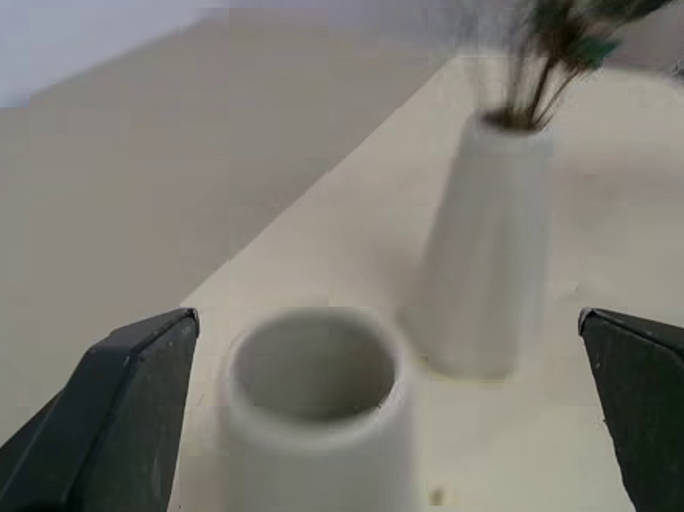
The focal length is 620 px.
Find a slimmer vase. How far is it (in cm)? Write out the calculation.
Location: (485, 266)
Edge pixels: (449, 374), (537, 119)
Apparent span = sqrt((537 - 449)^2 + (374 - 119)^2) = 270 px
Actual span ≈ 14.3 cm
Depth = focal length * actual span / apparent span = 620 * 14.3 / 270 = 32.8 cm
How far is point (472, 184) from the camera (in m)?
0.29
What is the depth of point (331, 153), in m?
0.56
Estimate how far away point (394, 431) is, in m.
0.17
